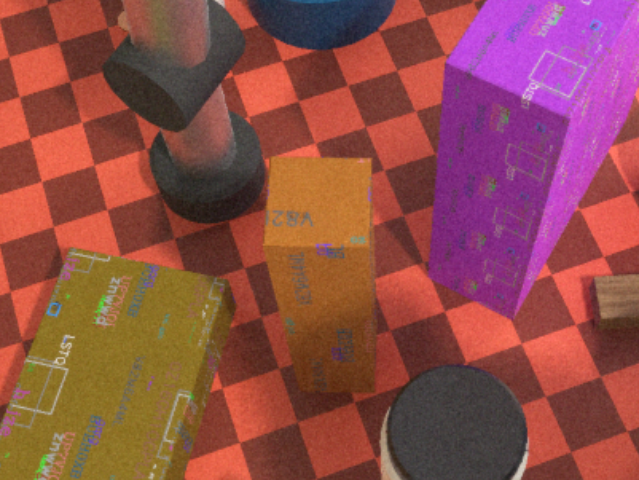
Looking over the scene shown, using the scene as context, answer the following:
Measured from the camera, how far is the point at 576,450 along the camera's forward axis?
56.9 cm

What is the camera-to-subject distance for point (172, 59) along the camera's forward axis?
0.517 metres

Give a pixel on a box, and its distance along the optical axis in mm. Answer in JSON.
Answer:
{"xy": [547, 90], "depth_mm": 421}

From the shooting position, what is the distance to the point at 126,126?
0.688m

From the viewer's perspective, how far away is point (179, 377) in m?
0.562

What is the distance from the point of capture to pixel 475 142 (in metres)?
0.469

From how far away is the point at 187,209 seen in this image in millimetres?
634

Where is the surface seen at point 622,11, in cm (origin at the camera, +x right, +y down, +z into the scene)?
(13.0, -9.8, 43.6)

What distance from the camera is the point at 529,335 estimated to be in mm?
602

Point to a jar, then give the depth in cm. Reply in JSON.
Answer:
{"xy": [450, 461], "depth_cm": 42.0}

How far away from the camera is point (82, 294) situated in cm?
58.9
